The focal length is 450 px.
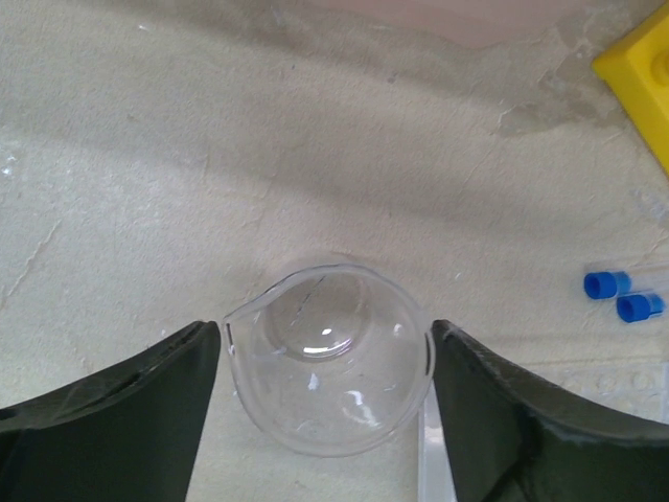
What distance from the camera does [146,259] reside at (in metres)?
0.186

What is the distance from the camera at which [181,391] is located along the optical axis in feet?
0.374

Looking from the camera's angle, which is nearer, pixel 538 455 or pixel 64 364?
pixel 538 455

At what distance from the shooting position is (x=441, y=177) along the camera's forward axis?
7.79 inches

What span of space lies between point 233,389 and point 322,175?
0.100m

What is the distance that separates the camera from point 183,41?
18.0 cm

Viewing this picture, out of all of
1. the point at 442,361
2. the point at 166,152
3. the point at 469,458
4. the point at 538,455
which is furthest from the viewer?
the point at 166,152

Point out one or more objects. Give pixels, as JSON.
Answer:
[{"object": "small clear beaker", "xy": [330, 366]}]

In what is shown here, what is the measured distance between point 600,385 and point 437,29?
18.4 centimetres

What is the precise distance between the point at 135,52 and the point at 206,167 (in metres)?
0.052

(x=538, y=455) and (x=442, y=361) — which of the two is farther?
(x=442, y=361)

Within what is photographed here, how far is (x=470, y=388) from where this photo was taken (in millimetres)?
102

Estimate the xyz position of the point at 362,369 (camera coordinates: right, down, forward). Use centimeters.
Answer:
(1.2, 5.2, 19.7)

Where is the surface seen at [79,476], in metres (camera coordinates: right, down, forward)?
(-0.040, 0.036, 0.071)

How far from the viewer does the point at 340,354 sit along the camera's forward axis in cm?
19.6

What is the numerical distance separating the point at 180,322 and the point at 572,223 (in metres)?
0.182

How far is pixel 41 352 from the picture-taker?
18.4cm

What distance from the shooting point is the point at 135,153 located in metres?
0.182
